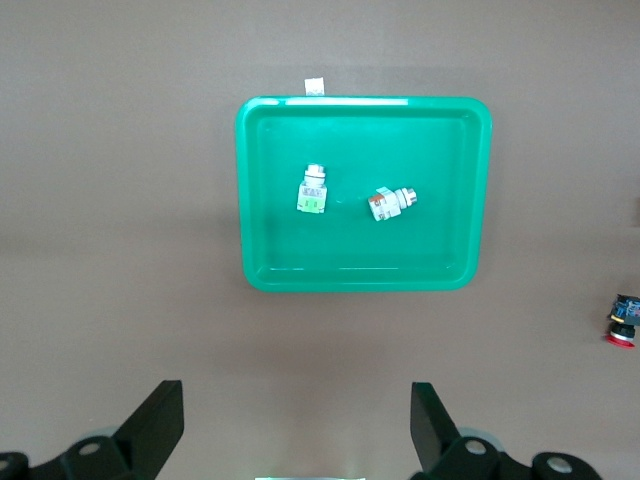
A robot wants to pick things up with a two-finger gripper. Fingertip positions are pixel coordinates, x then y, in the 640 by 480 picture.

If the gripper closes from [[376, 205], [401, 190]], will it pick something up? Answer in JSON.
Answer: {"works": false, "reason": "too_narrow"}

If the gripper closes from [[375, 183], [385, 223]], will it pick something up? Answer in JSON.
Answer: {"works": true}

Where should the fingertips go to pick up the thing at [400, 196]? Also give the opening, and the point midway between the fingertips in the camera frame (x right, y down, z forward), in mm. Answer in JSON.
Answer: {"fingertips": [[385, 182], [395, 217]], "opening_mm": 53, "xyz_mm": [94, -61, 540]}

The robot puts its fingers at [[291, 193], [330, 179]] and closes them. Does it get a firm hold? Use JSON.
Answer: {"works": true}

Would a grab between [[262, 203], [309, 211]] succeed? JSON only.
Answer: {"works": false, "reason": "finger_hits_object"}

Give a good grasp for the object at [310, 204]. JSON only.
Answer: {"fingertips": [[292, 185], [332, 188]]}

